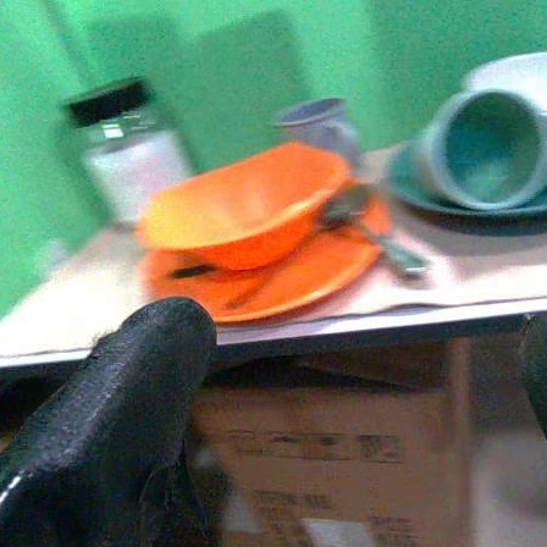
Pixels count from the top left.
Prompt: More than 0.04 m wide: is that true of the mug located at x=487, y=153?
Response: Yes

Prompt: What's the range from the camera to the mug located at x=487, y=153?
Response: 38.3 cm

